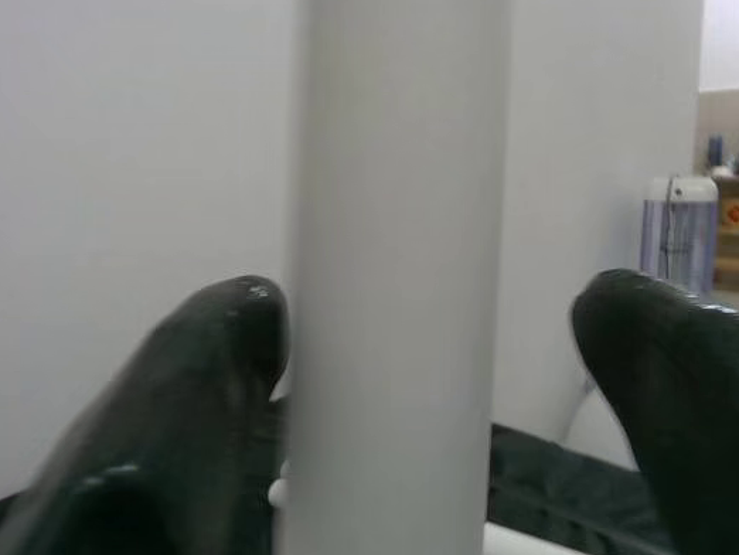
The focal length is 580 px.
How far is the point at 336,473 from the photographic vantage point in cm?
9.1

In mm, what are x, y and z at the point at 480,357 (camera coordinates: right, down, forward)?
(17, 12, 90)

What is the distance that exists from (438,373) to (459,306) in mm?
10

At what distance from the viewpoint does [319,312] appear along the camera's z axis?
0.090m

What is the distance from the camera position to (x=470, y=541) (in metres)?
0.093

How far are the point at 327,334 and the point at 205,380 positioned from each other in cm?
2.0

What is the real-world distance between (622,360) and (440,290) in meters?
0.031

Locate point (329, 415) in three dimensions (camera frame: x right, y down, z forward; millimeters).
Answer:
(-6, 21, 90)

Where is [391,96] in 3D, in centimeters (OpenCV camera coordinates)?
(0.3, -2.6, 8.2)

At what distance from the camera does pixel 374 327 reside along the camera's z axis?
85 millimetres

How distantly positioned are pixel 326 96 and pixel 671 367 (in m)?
0.061

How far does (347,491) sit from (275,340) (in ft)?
0.089

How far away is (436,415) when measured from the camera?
85 millimetres

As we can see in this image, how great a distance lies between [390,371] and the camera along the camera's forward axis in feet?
0.280

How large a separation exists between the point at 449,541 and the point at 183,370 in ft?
0.157

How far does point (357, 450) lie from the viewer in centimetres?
8.8

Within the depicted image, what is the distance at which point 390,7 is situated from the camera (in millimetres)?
79

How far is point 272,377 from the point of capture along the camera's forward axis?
3.92 inches
